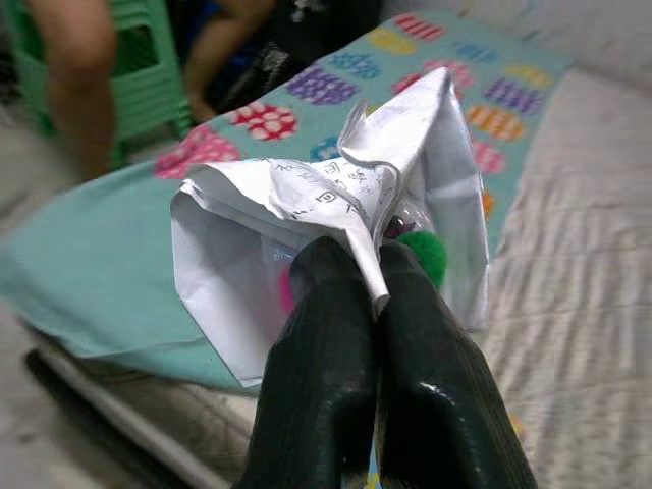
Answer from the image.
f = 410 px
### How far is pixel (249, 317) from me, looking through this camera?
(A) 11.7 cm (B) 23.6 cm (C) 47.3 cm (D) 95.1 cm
A

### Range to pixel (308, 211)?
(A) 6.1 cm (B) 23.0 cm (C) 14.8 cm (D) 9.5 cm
D

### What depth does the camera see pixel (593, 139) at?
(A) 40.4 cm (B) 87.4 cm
B

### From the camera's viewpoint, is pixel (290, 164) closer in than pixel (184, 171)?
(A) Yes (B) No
A

